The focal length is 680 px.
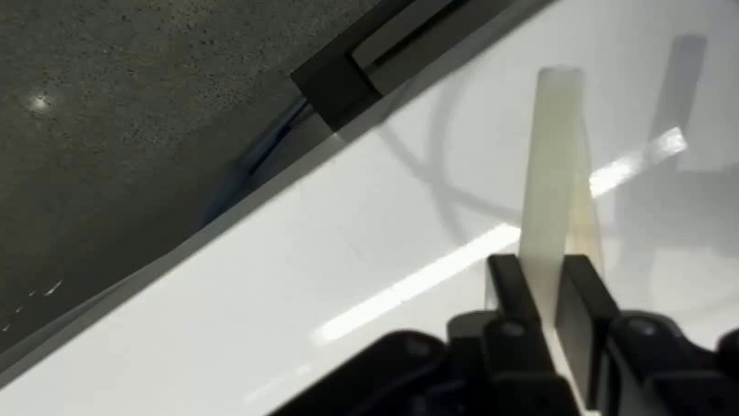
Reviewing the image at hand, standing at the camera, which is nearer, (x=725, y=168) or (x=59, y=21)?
(x=725, y=168)

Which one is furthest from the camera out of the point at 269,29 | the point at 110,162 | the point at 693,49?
the point at 110,162

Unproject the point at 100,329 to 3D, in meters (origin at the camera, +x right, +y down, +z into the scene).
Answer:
(-0.136, 0.061, 0.354)

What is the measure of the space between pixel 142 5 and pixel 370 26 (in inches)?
39.17

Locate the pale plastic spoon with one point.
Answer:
(552,160)

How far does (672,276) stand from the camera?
0.860 feet

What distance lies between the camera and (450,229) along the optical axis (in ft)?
0.906

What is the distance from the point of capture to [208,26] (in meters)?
1.227

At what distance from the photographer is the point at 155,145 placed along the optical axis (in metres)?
1.378

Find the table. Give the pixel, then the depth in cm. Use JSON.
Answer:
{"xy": [197, 354], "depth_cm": 34.6}

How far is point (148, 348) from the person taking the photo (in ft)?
1.157

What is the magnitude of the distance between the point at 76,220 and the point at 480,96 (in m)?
1.431

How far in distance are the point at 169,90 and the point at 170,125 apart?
2.83 inches

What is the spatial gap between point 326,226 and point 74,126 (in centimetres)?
125.8

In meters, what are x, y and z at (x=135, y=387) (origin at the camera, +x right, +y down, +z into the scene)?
(-0.124, 0.096, 0.370)

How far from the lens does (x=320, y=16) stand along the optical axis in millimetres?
1161

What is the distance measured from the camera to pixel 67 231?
1532 millimetres

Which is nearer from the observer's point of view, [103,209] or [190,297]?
[190,297]

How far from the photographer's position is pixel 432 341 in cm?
12.1
